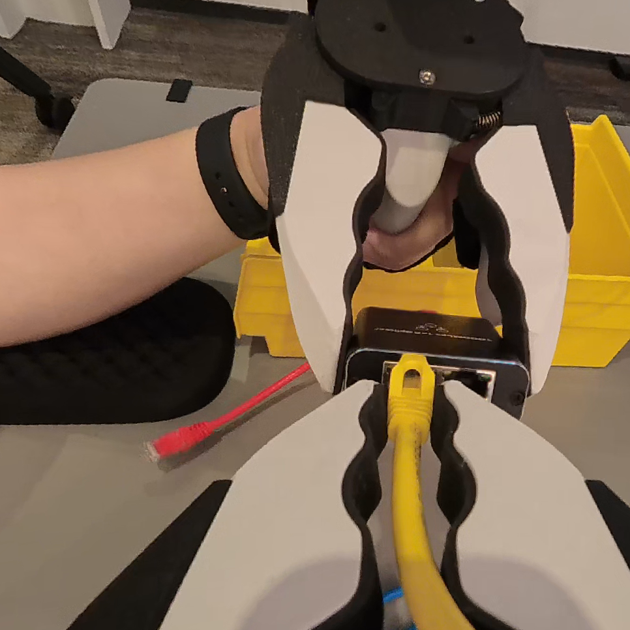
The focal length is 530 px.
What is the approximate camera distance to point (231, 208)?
1.008 ft

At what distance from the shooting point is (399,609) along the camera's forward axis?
267mm

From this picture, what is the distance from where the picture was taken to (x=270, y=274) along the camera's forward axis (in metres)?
0.333

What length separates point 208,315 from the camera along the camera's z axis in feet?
1.342

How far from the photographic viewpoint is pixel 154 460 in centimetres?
34.2

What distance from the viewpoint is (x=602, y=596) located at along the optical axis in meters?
0.060

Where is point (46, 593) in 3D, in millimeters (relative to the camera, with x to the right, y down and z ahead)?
(-141, 151, 288)

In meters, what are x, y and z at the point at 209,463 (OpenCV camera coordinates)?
(-0.065, 0.097, 0.340)

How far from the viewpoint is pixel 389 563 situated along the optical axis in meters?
0.287

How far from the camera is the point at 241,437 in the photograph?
354 mm

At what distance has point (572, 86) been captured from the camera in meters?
2.523
